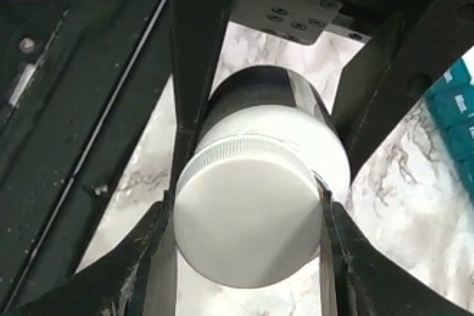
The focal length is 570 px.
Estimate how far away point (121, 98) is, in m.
0.452
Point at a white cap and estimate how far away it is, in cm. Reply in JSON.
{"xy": [247, 213], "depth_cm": 13.9}
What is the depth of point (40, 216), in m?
0.416
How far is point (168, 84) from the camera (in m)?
0.454
